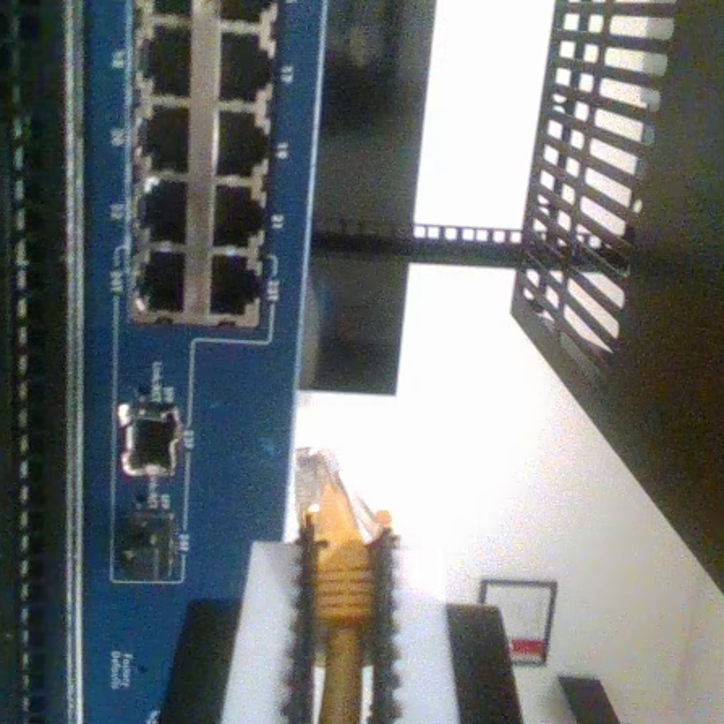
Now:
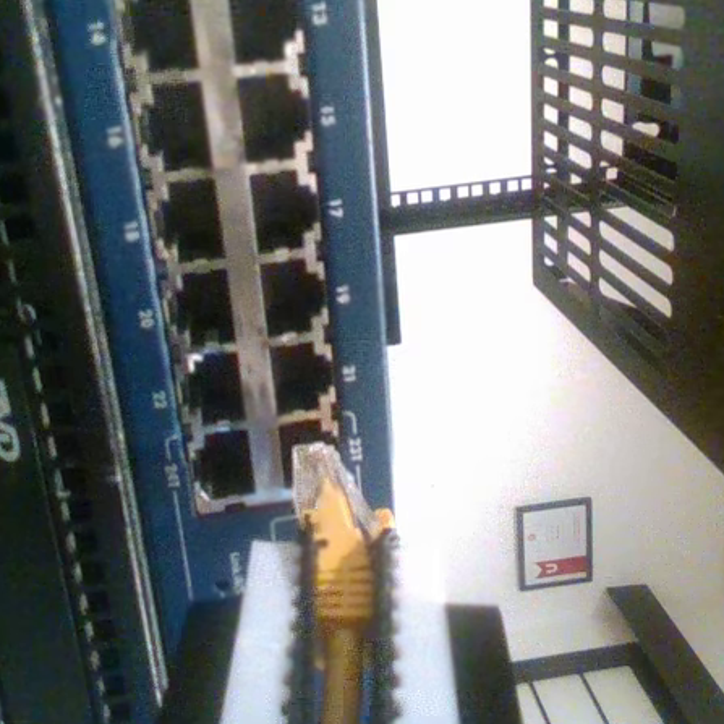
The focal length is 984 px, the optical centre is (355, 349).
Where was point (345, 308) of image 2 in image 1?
[282, 163]
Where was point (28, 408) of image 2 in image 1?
[7, 181]
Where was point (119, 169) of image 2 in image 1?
[117, 3]
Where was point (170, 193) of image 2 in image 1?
[154, 34]
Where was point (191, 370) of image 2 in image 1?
[147, 190]
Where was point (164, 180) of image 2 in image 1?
[151, 21]
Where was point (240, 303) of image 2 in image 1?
[197, 141]
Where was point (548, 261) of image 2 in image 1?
[528, 293]
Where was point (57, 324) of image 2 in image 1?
[43, 113]
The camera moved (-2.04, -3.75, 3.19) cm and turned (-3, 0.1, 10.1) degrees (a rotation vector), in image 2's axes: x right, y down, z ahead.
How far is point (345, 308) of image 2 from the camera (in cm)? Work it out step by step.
In image 1: (282, 163)
Lens distortion: small
Without the rotation = (282, 163) rotated by (3, -0.1, -10.1) degrees = (243, 125)
Shift in y = 125 - 308 = -183 px
Pixels from centre = 125 - 349 = -224 px
Depth = (focal length * move down - pixels from centre * move ahead) / shift = (984 * (-3.75) - (-224) * 3.19) / (-183) = (-3690 - (-714.56)) / (-183) = -2975.44 / (-183) = 16.3 cm
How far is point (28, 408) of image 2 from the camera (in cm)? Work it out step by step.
In image 1: (7, 181)
Lens distortion: small
Without the rotation = (7, 181) rotated by (3, -0.1, -10.1) degrees = (-27, 192)
Shift in y = 192 - 408 = -216 px
Pixels from centre = 192 - 349 = -157 px
Depth = (focal length * move down - pixels from centre * move ahead) / shift = (984 * (-3.75) - (-157) * 3.19) / (-216) = (-3690 - (-500.83)) / (-216) = -3189.17 / (-216) = 14.8 cm
